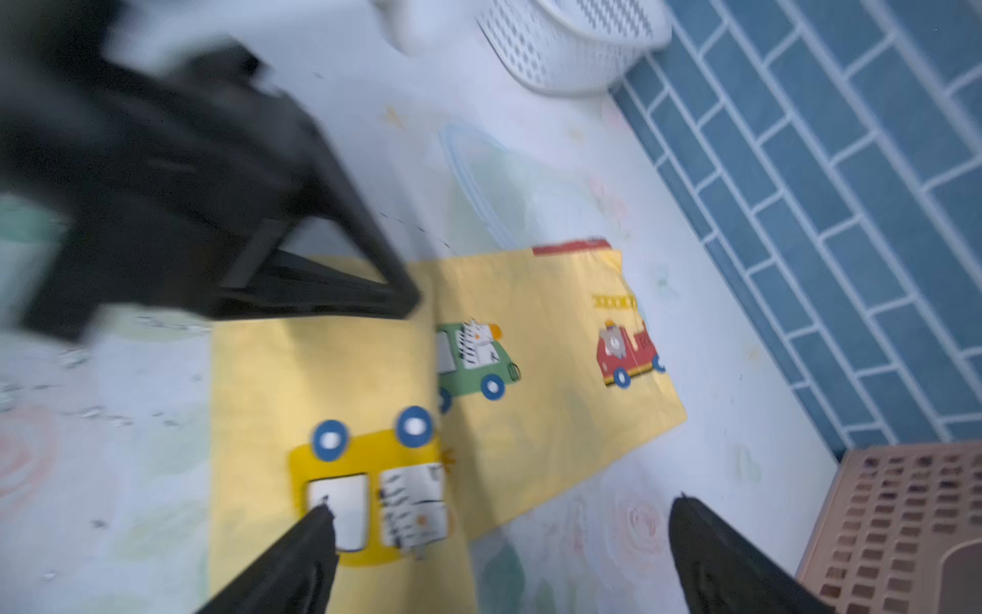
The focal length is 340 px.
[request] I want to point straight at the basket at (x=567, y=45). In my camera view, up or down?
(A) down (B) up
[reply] B
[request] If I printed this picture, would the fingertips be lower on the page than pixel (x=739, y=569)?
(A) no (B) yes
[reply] A
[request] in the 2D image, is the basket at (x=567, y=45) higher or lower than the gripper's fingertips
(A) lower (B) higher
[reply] B
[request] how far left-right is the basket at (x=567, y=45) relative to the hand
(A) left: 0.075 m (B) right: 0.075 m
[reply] B
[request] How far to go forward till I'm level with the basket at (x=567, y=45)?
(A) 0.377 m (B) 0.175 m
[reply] A
